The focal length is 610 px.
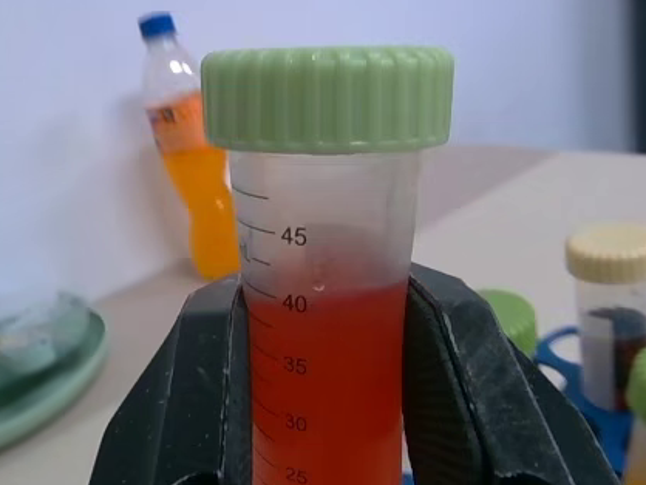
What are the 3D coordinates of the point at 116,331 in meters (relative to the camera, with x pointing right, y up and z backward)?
(-0.179, -0.077, -0.515)

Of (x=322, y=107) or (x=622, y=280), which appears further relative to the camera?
(x=622, y=280)

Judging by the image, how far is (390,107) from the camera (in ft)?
0.231

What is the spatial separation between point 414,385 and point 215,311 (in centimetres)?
2.9

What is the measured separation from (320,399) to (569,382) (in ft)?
0.758

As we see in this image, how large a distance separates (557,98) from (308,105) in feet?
3.299

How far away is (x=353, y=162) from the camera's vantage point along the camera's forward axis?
7.3cm

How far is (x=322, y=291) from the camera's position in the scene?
0.080m

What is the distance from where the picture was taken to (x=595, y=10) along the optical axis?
3.332 feet

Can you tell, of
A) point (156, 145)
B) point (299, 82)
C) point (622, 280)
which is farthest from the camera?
point (156, 145)

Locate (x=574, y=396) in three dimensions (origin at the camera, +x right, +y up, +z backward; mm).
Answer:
(109, -67, -277)

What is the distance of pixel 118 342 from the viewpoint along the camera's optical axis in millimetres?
498

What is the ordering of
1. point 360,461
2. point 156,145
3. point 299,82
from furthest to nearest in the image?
point 156,145 → point 360,461 → point 299,82

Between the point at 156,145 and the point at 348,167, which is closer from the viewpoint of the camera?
the point at 348,167

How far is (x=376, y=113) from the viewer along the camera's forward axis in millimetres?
70

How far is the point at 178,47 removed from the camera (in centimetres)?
51.8

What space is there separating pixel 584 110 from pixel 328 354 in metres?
1.074

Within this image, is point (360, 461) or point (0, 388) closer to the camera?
point (360, 461)

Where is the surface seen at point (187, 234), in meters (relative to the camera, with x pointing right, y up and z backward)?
(-0.139, 0.009, -0.614)

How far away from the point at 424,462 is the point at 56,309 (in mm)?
445

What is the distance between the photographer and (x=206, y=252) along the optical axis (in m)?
0.552

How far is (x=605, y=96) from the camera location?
107.5 cm

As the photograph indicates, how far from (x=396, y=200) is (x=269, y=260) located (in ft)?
0.060
